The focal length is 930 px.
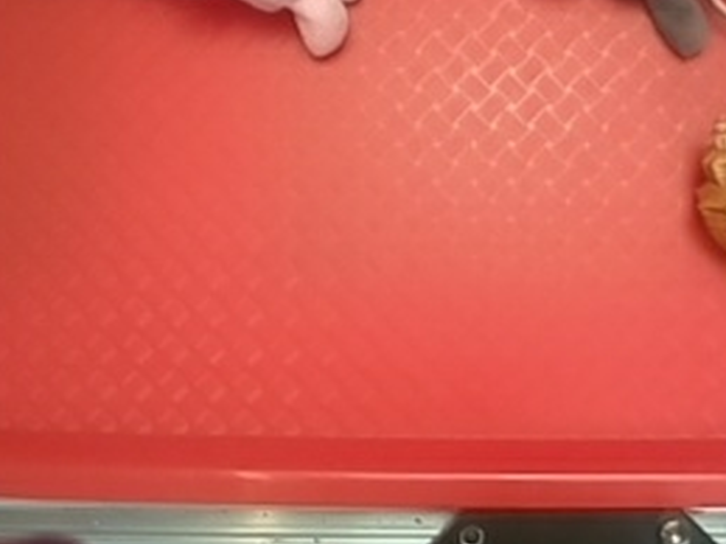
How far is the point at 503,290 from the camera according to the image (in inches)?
11.13

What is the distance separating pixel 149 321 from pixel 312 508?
3.02 inches

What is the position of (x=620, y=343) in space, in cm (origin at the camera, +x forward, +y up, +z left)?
(27.7, -2.2, -7.8)

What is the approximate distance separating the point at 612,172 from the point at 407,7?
83 millimetres

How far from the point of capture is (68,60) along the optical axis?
0.305 m

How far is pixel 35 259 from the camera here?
0.303 m

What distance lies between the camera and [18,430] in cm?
30.0

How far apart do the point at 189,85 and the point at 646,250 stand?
5.98 inches

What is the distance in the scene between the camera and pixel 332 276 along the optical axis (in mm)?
290

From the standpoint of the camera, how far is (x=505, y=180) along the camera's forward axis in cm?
28.4

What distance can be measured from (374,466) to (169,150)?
0.384 feet

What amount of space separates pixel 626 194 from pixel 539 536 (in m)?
0.106

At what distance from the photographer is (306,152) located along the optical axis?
0.962ft

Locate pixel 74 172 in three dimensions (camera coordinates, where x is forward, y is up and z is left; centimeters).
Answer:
(30.3, 3.1, 9.1)

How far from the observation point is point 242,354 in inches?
11.52

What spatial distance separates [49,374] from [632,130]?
0.645 feet

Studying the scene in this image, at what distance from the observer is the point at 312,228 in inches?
11.48

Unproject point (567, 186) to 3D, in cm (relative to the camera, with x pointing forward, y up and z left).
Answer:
(28.2, 2.6, -6.2)
